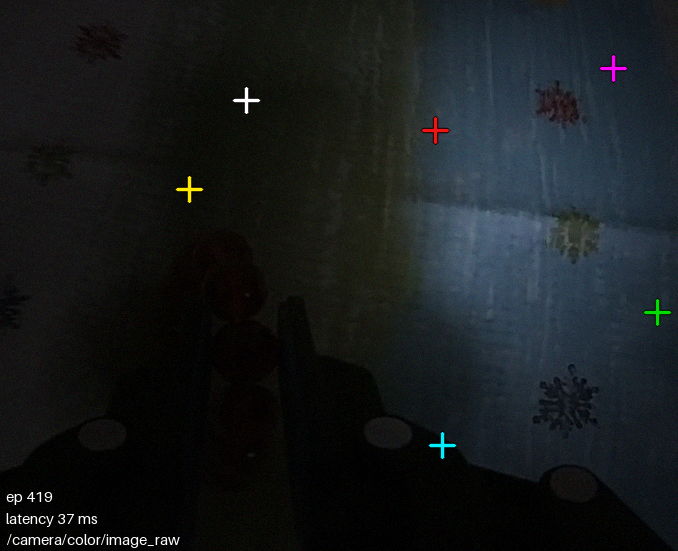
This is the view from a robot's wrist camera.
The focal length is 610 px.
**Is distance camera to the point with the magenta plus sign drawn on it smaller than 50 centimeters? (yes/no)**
yes

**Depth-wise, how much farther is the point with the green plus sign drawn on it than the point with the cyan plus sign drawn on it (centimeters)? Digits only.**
11.3

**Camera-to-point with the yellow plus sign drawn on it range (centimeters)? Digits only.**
20.2

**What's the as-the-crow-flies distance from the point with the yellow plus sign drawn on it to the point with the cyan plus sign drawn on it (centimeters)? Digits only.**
14.6

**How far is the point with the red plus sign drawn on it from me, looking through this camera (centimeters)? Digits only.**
21.6

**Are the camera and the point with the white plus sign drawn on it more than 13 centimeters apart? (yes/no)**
yes

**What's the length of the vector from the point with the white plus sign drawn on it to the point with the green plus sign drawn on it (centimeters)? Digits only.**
17.1

